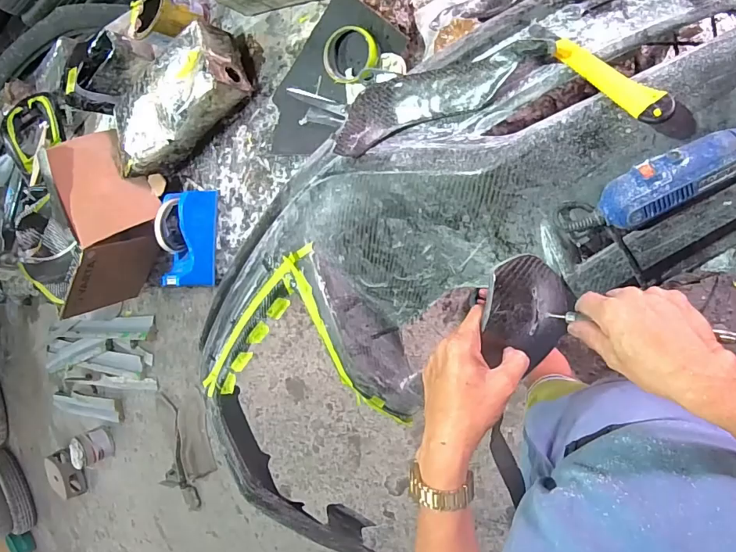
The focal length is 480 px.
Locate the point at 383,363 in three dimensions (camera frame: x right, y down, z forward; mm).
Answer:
(17, 101, 554)

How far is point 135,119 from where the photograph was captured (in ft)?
2.537

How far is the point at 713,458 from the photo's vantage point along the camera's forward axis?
11.40 inches

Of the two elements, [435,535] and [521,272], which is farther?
[521,272]

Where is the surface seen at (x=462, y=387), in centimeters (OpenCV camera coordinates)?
(7.5, 8.9, 37.4)

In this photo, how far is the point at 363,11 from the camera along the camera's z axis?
626 millimetres

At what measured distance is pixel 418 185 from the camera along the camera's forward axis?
1.542 ft

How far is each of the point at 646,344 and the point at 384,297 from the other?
32.6 cm

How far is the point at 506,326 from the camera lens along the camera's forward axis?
0.401 metres

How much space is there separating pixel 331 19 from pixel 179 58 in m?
0.273

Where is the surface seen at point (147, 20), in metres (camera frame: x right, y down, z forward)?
(-0.492, -0.511, 0.810)

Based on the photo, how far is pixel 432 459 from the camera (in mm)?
370

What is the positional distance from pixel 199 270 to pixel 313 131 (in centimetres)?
30.3

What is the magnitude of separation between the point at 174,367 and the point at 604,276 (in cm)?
194.4

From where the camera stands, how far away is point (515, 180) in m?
0.424

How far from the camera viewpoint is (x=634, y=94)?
0.359 m

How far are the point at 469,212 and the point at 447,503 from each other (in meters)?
0.271

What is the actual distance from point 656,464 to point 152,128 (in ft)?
2.850

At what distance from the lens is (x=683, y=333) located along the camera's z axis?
0.944ft
